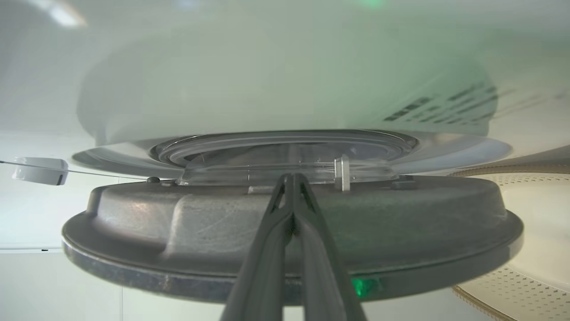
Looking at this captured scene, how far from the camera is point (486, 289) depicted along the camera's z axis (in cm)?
39.8

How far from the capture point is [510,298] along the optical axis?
36.0cm

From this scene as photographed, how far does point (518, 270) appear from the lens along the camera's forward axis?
0.37 meters
